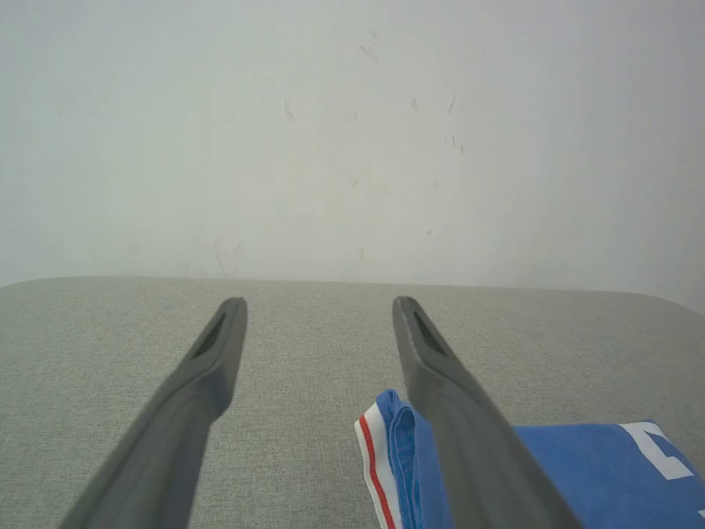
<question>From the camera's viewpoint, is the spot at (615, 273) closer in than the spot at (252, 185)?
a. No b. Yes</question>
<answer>a</answer>
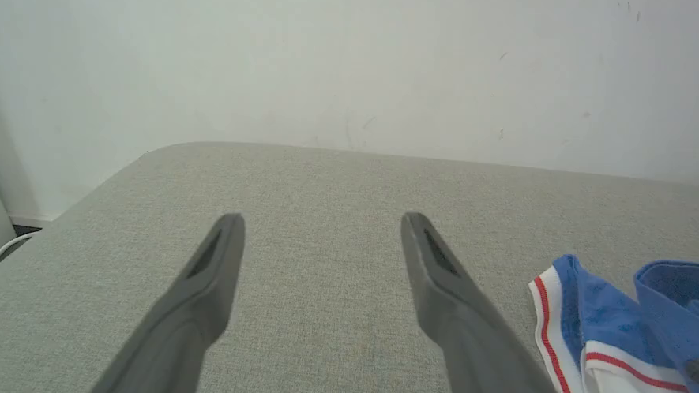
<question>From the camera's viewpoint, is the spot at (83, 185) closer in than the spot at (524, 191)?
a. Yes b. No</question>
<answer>b</answer>
